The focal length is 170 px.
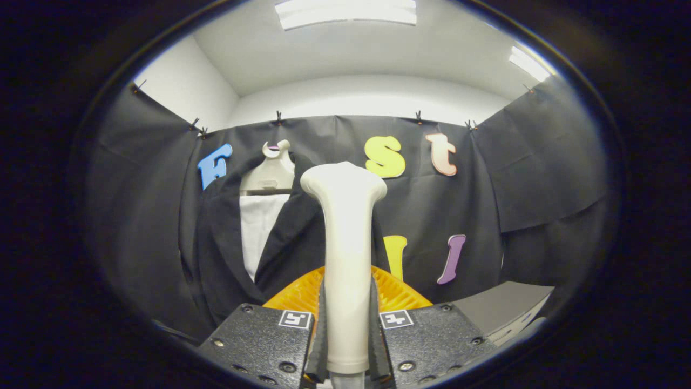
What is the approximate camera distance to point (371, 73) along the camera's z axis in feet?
4.17

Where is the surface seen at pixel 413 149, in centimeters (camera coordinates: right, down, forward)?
(32.1, -27.7, 81.0)

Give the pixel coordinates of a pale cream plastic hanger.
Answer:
[272,170]

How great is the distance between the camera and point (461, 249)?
0.71 meters

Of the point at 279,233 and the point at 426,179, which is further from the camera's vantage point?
the point at 426,179

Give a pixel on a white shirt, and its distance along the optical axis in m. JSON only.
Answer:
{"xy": [256, 232], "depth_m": 0.284}

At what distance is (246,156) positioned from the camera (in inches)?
30.12

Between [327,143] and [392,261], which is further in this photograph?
[327,143]

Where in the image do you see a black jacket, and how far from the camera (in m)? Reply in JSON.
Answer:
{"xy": [216, 254], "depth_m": 0.235}

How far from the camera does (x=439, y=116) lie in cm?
91.9

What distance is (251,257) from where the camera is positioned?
265 millimetres

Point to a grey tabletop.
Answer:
[502,308]

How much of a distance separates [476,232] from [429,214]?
352 mm

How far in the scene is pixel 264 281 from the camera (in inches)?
9.58

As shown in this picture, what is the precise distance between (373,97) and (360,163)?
2.618 ft

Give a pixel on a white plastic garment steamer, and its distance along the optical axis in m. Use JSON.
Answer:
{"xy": [345, 237], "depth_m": 0.123}

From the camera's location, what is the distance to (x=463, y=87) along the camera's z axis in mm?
1040

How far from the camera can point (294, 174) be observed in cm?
32.5

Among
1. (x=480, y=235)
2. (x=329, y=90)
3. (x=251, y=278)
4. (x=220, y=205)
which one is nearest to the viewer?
(x=251, y=278)

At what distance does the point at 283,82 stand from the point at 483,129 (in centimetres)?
185.2

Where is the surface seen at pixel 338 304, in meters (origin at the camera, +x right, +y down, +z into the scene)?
(-0.007, 0.078, 0.089)

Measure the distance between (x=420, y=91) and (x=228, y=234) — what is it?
5.177 feet
